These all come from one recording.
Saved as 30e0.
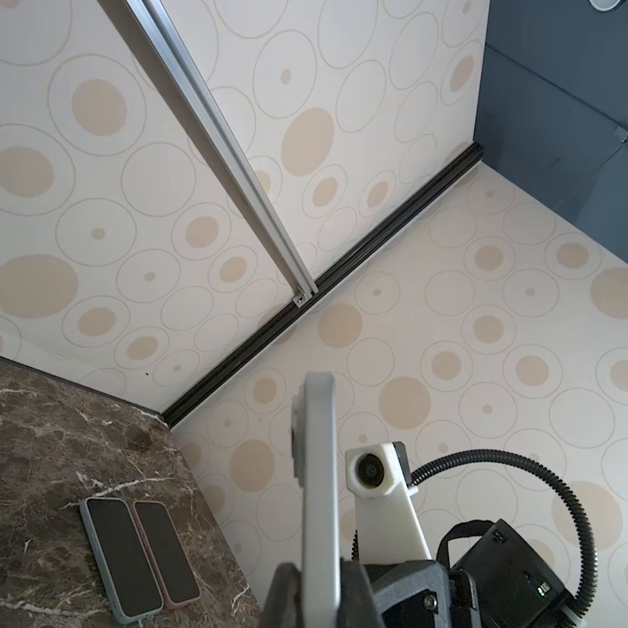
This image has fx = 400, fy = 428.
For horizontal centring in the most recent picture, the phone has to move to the right.
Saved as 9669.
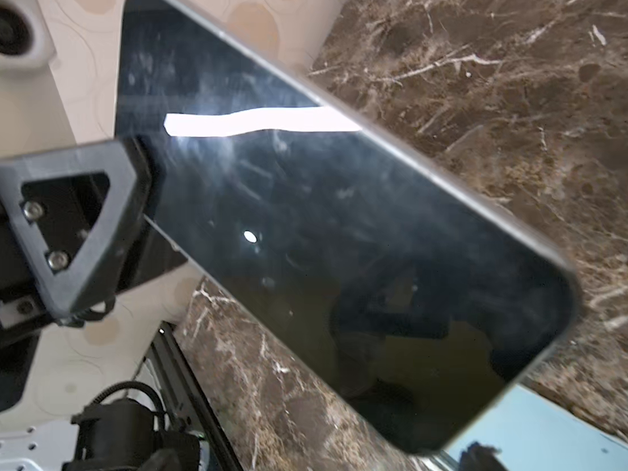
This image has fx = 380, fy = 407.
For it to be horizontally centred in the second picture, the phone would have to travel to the left.
